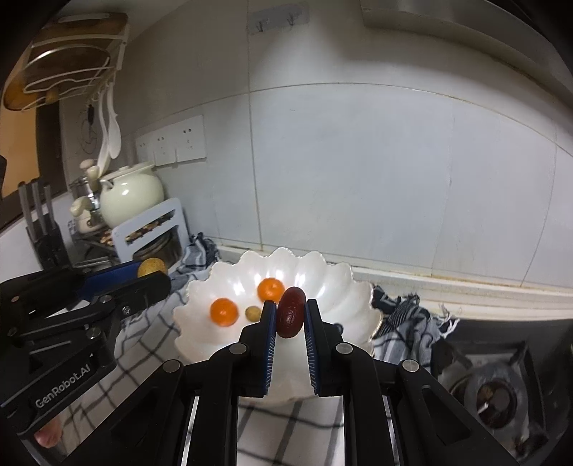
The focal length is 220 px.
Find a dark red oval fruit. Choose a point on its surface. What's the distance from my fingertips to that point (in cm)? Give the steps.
Where the fingertips would meet: pixel (291, 307), depth ≈ 12.9 cm
Dark red oval fruit: pixel (291, 306), depth ≈ 12.1 cm
Ahead = object depth − fingertip depth = 12.1 − 12.9 = -0.8 cm
Right of the fingertips ≈ 0.0 cm
Down from the fingertips ≈ -0.3 cm
Straight-line distance = √(ahead² + right² + down²) = √((-0.8)² + 0.0² + (-0.3)²) = 0.9 cm
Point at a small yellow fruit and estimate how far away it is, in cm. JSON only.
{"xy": [152, 264], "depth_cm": 12.1}
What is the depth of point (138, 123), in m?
0.406
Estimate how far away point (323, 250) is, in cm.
40.6
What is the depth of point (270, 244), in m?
0.442
